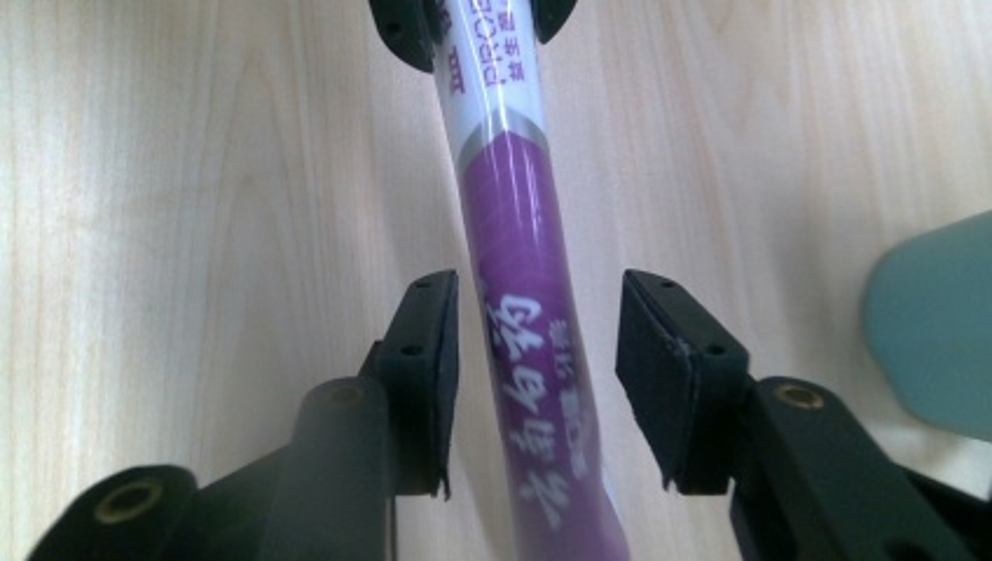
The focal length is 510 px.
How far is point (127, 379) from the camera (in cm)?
14.1
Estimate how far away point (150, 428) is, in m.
0.14
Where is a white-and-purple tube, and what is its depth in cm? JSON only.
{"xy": [567, 524], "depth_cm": 8.2}
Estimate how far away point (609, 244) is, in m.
0.17
